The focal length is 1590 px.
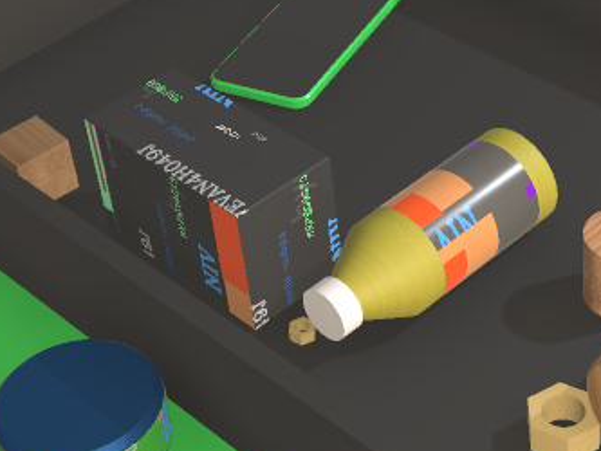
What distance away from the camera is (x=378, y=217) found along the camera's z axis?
0.813 metres

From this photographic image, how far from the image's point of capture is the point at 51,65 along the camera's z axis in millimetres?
1053

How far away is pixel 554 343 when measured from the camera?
2.654ft

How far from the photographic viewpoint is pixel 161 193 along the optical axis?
84.1 centimetres

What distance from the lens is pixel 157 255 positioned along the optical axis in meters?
0.885

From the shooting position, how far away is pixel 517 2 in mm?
1054

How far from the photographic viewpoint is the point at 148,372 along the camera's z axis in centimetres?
77.7
